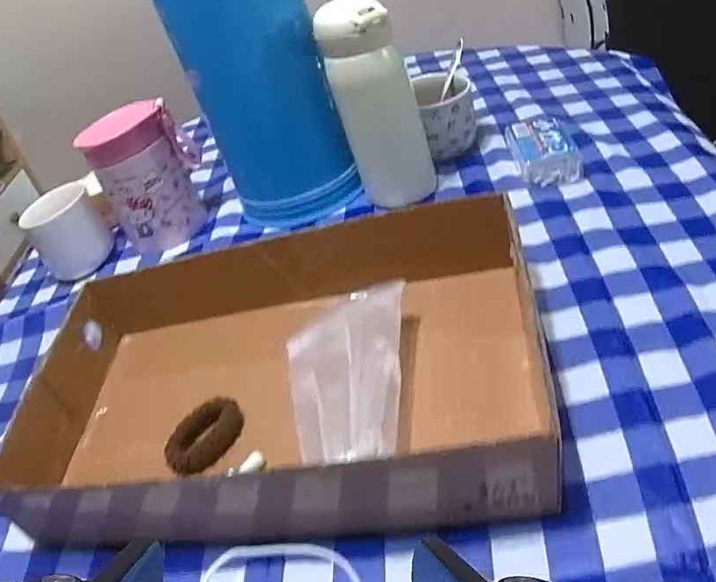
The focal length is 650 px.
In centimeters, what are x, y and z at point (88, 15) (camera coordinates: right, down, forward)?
(-53.8, -59.7, 120.3)

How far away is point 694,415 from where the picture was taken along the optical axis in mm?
341

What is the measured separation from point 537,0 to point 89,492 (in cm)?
122.2

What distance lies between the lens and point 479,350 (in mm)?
423

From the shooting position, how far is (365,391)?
0.39 meters

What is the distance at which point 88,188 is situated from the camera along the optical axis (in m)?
0.69

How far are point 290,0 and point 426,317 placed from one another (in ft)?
0.98

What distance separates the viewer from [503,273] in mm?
478

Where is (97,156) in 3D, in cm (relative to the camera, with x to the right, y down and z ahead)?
(-24.7, -13.7, 59.3)

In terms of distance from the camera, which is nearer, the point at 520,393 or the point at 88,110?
the point at 520,393

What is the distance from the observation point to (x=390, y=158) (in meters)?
0.57

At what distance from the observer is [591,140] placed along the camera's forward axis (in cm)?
60.6

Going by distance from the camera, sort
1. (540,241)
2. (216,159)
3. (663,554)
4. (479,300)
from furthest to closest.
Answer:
1. (216,159)
2. (540,241)
3. (479,300)
4. (663,554)

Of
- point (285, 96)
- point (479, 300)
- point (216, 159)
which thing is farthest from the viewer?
point (216, 159)

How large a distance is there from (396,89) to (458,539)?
36.4 cm

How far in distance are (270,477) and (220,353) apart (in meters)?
0.20

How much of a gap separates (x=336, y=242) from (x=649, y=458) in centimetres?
26.2

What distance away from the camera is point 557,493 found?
30.3 centimetres

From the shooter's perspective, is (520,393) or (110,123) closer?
(520,393)

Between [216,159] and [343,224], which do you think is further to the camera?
[216,159]

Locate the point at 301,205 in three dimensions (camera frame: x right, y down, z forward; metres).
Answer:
(-0.051, -0.080, 0.608)

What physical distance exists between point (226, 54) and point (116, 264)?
26.4cm

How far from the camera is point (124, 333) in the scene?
541 millimetres
